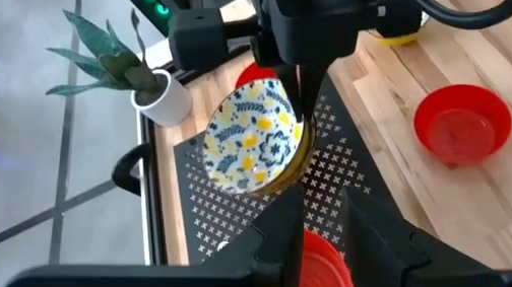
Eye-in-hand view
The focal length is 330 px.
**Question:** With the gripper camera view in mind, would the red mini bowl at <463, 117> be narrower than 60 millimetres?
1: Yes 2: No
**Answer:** 2

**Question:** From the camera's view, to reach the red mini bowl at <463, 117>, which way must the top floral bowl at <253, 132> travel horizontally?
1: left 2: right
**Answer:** 2

